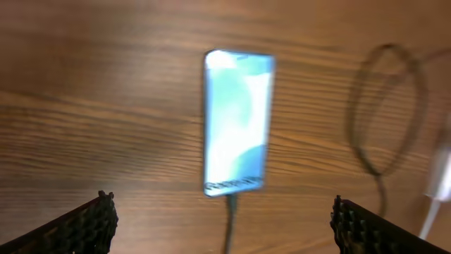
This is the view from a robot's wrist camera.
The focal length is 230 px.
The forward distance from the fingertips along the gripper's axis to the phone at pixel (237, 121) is 15.6 centimeters.
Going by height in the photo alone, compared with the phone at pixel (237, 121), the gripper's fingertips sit lower.
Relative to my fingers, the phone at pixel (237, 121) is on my right.
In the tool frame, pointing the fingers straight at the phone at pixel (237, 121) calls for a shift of 1.2 centimeters right and 3.2 centimeters down.
